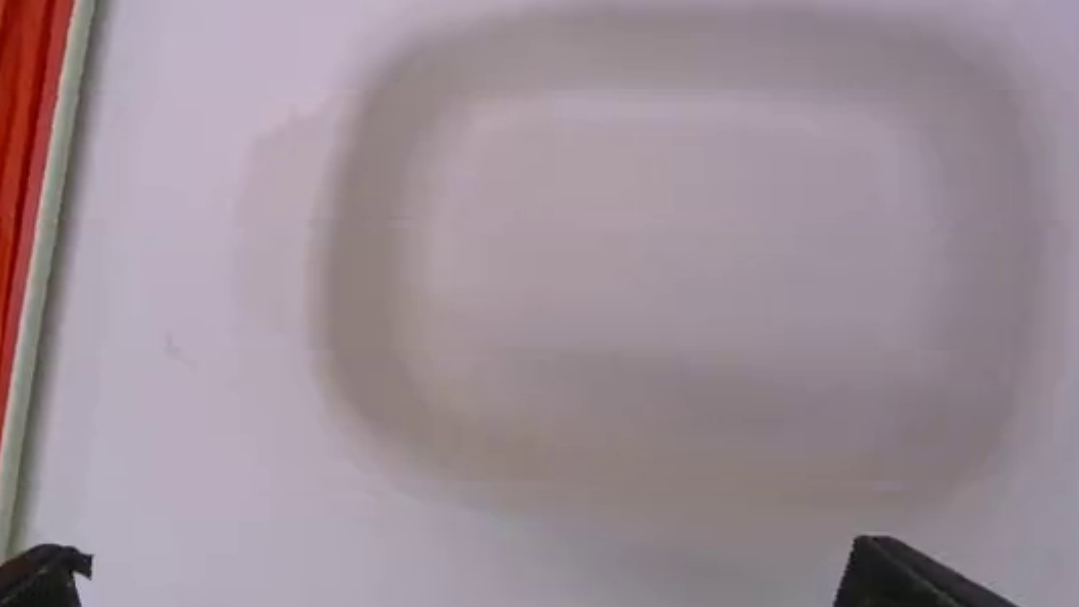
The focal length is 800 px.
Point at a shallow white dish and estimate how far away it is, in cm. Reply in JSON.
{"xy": [683, 265], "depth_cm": 24.0}
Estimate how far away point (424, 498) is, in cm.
25.4
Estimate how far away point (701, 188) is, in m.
0.24
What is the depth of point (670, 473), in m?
0.23
